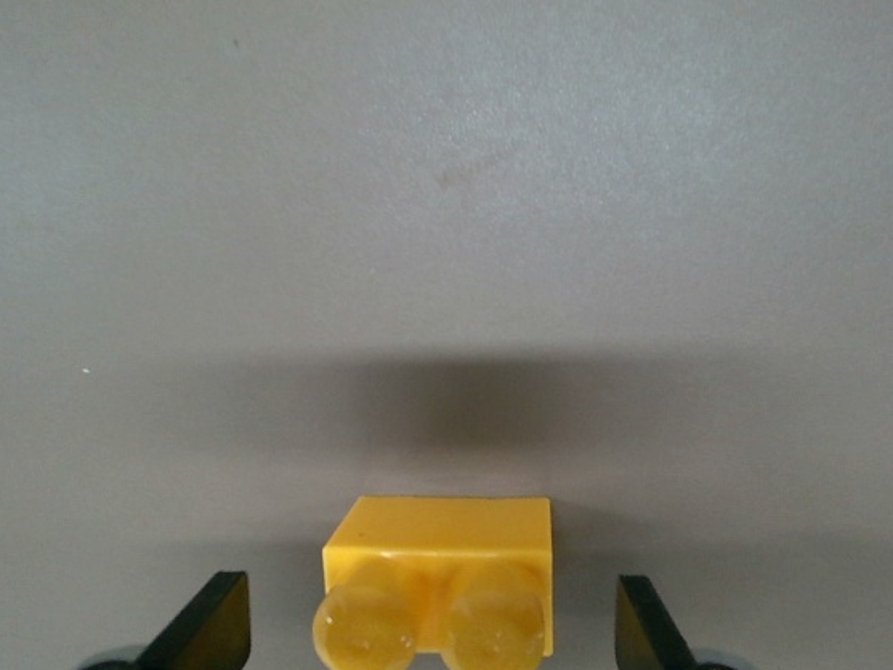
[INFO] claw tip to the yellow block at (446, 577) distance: 0.4 cm
